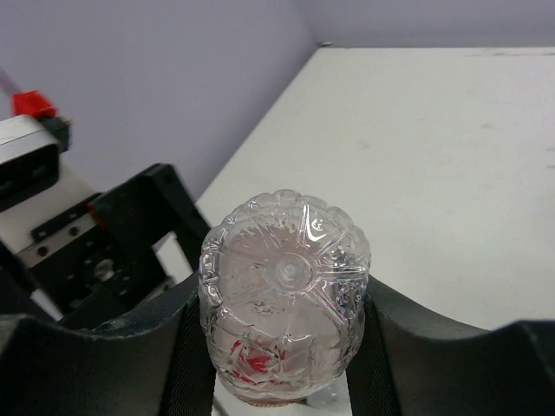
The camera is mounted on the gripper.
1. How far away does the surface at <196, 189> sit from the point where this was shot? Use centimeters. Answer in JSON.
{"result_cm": 79.4}
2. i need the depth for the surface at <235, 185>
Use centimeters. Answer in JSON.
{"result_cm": 71.4}
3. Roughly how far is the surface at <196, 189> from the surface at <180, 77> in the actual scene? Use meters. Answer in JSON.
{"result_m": 0.244}
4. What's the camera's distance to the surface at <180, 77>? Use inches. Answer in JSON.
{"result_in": 27.3}
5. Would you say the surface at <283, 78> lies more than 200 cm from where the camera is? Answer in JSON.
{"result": false}
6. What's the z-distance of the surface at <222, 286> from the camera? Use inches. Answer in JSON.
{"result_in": 4.0}
